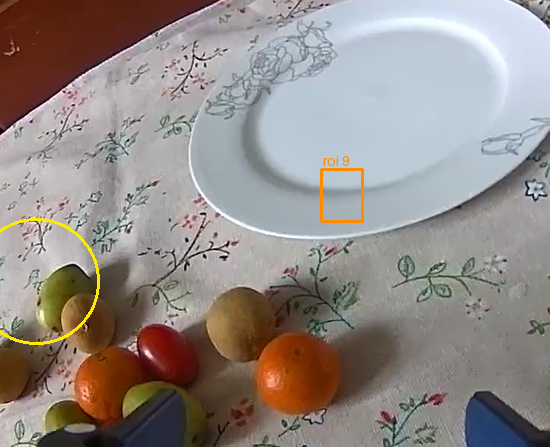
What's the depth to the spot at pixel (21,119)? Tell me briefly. The camera is 47.7 centimetres from the spot at pixel (21,119).
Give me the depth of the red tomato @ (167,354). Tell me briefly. 23.0 centimetres, roughly.
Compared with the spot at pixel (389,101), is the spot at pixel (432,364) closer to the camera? yes
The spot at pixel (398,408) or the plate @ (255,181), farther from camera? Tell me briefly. My answer is the plate @ (255,181).
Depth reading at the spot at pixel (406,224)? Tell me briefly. Its depth is about 22.4 centimetres.
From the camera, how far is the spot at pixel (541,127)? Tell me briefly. About 22.7 centimetres.
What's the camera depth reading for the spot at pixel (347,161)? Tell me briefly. Approximately 27.8 centimetres.
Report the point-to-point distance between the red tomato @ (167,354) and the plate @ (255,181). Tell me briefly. roughly 10.1 centimetres
